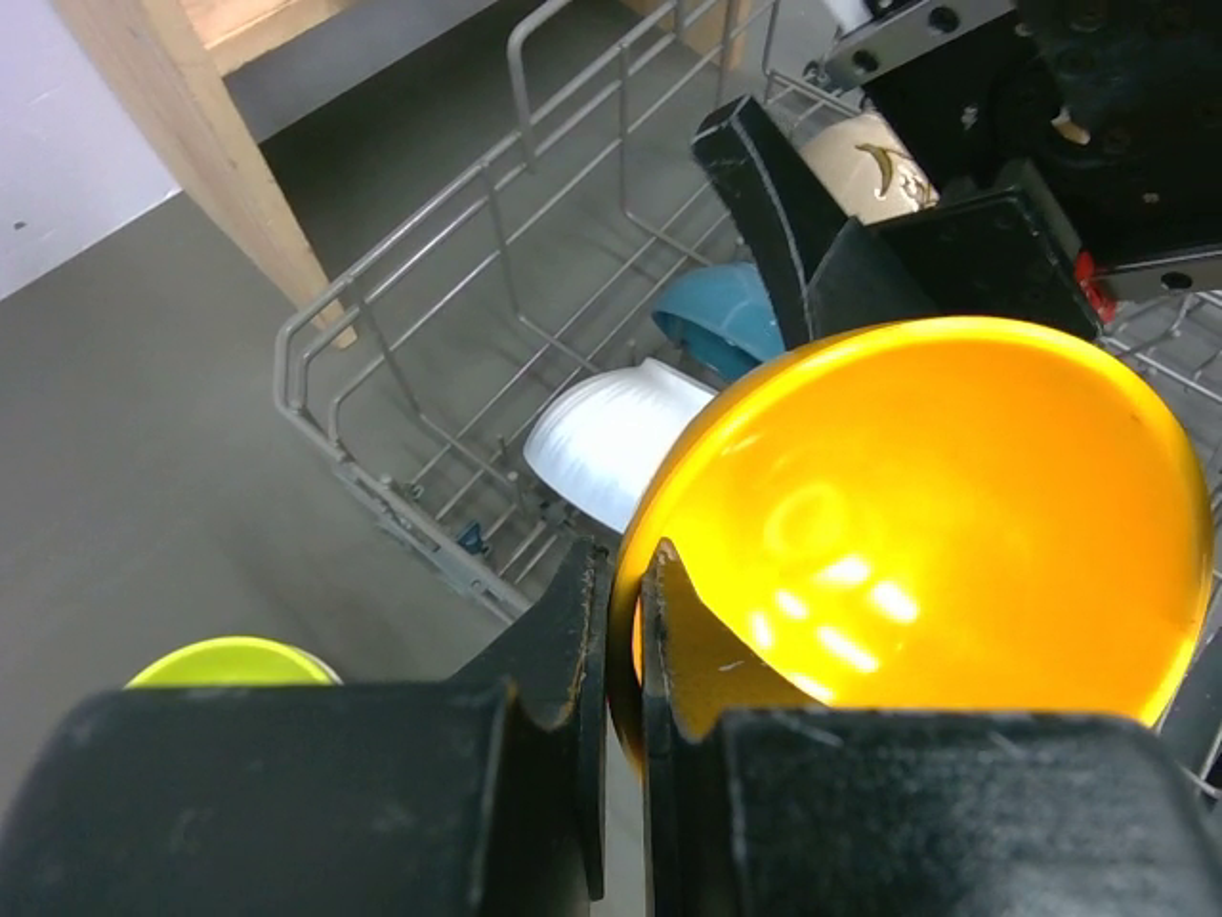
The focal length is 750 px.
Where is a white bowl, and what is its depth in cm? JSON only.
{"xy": [600, 440], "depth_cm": 31.8}
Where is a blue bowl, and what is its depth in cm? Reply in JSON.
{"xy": [715, 310], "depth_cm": 35.2}
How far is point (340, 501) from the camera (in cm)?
44.9
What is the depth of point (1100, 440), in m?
0.133
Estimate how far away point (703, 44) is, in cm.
60.6
